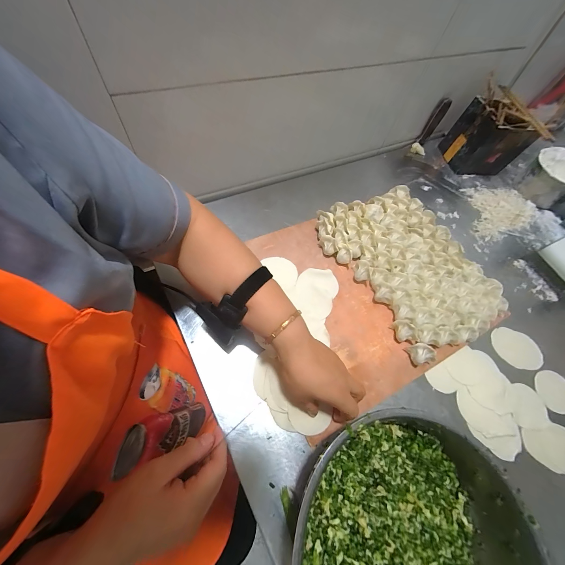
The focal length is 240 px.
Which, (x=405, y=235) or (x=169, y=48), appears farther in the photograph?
(x=405, y=235)

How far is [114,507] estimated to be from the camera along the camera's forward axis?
0.665ft

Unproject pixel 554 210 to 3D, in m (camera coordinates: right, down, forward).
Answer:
(0.750, -0.199, 0.668)

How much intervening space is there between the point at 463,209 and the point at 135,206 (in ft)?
2.410

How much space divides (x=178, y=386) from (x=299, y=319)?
215 mm

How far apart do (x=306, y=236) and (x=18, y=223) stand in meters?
0.414

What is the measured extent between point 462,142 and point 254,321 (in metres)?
0.756

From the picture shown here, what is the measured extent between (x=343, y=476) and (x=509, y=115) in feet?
2.635

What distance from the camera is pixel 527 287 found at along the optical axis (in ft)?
1.771

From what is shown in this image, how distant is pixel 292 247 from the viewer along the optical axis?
0.483 meters

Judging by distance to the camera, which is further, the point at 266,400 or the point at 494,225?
the point at 494,225

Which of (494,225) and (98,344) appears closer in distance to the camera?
(98,344)

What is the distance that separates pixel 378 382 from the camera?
39.2 cm

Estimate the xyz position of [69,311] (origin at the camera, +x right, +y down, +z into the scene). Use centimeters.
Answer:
(-15.3, 2.1, 17.4)

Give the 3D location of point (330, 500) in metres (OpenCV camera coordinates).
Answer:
(0.057, 0.256, 0.284)

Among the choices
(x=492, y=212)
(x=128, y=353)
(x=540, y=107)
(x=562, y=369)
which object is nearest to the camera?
(x=128, y=353)

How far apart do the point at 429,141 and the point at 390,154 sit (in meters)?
0.172

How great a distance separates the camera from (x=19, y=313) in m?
0.151

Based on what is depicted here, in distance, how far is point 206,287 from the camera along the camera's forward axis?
0.986 ft

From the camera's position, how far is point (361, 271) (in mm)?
453

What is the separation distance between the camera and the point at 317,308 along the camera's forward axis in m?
0.430

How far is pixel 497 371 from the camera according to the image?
17.40 inches

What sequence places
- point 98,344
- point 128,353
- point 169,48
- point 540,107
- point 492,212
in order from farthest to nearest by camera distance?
point 540,107
point 492,212
point 169,48
point 128,353
point 98,344
